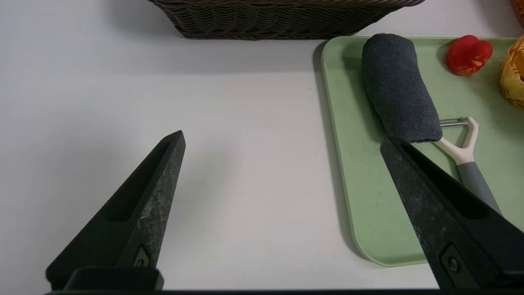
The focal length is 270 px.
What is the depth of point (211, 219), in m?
0.26
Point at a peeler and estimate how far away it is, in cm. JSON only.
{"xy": [472, 177], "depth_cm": 28.3}
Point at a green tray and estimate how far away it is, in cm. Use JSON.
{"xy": [464, 95], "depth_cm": 33.7}
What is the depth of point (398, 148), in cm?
10.7
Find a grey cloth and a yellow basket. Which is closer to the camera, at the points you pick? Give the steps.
Grey cloth: pixel (399, 96), depth ≈ 27.5 cm
Yellow basket: pixel (512, 84), depth ≈ 31.6 cm
Compare the depths: 27.5 < 31.6
Closer to the camera: grey cloth
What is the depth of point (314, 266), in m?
0.25
